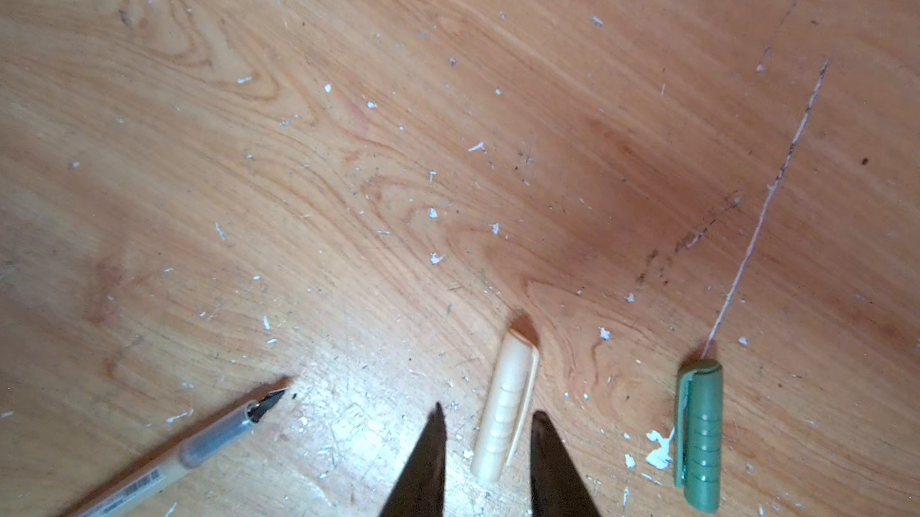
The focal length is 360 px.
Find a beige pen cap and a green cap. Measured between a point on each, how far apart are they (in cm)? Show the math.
Beige pen cap: pixel (506, 411), depth ≈ 15.6 cm
Green cap: pixel (703, 437), depth ≈ 15.0 cm
Gap across the image ≈ 8.3 cm
Depth gap = 15.6 - 15.0 = 0.6 cm
Straight-line distance = √(gap across the image² + depth gap²) = √(8.3² + 0.6²) = 8.3 cm
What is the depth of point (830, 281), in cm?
16.1
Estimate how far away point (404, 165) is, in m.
0.15
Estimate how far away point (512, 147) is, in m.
0.15
